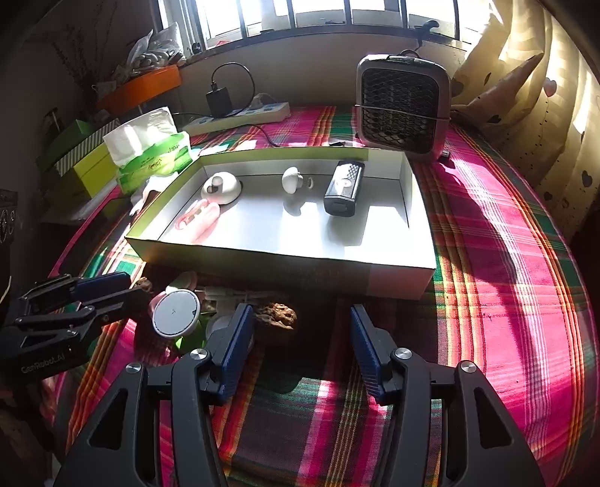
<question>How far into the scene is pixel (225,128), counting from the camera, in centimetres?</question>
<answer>43.7</answer>
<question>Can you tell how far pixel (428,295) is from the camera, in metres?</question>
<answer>0.139</answer>
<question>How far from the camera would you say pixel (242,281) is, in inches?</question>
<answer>6.4</answer>
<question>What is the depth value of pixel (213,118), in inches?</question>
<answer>17.6</answer>
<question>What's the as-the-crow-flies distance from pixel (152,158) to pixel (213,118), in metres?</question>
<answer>0.216</answer>
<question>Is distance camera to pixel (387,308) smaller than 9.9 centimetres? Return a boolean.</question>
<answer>False</answer>
